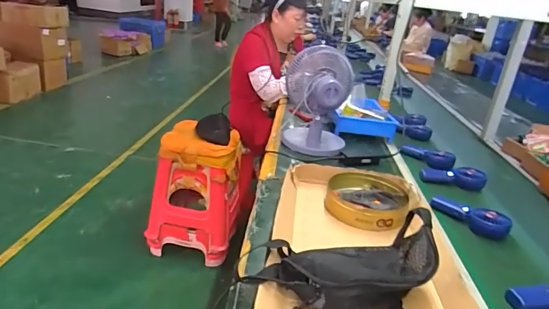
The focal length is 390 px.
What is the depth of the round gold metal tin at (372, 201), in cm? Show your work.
Edges: (323, 201), (409, 201)
Real span ≈ 20.2 cm
Span in pixels = 409 - 323 = 86 px
Depth = focal length · real span / span in pixels = 390 · 20.2 / 86 = 91.6 cm
